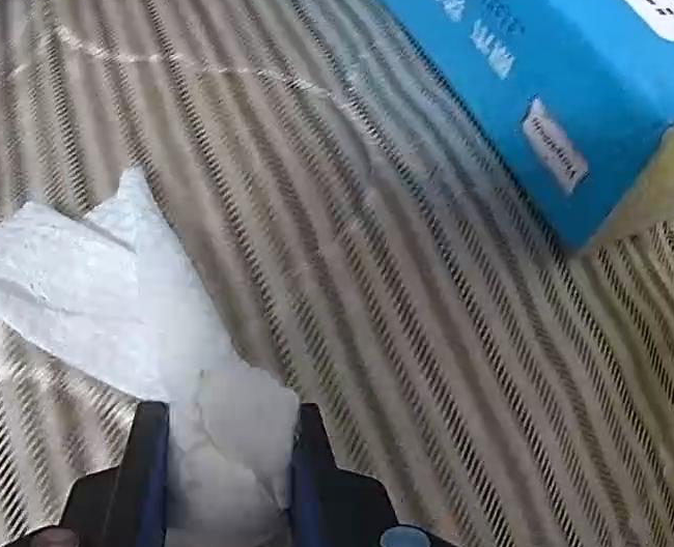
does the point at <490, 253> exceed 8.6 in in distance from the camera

No.

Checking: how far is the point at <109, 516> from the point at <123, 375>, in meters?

0.047 m.

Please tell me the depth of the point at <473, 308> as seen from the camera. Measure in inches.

6.0 in.

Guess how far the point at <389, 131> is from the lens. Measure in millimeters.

174 mm.

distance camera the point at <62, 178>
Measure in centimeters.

14.8 cm.

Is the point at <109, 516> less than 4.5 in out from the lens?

Yes.

